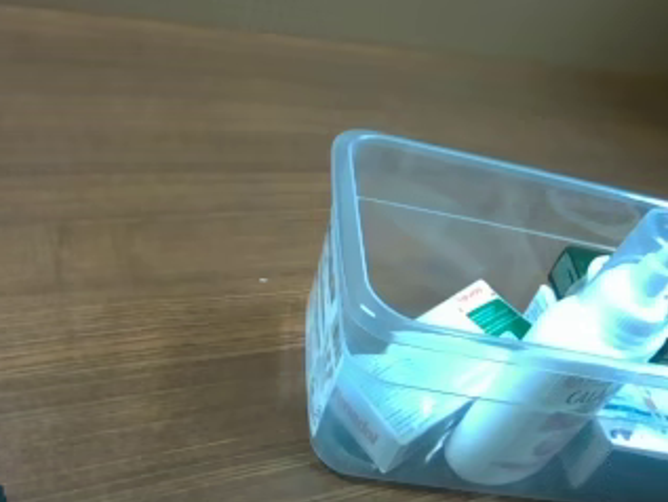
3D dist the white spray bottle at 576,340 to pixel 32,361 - 22.2 centimeters
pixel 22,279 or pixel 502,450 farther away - pixel 22,279
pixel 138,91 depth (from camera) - 49.7 centimeters
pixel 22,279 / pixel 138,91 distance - 21.4 centimeters
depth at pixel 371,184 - 32.7 centimeters
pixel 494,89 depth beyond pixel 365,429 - 43.8 centimeters
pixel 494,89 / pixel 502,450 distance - 49.9 centimeters
